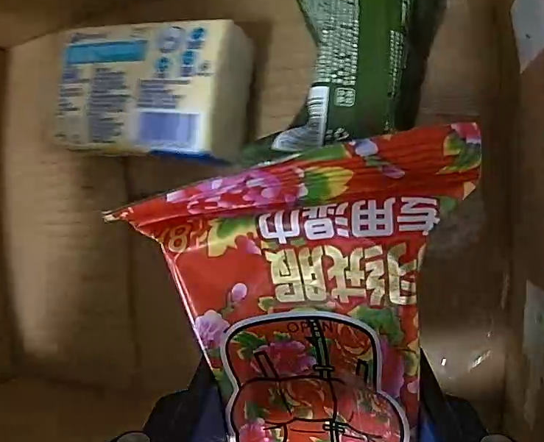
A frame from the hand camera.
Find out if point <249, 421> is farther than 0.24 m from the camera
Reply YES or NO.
NO
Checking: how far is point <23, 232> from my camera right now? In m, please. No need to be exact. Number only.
0.27
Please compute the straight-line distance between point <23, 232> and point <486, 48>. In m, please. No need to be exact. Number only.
0.29
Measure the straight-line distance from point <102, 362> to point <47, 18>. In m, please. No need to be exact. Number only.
0.22
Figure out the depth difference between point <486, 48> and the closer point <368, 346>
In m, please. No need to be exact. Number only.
0.09
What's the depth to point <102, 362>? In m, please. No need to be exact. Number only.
0.26
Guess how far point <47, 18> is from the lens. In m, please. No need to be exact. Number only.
0.24
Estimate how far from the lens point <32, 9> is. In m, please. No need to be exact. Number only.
0.22
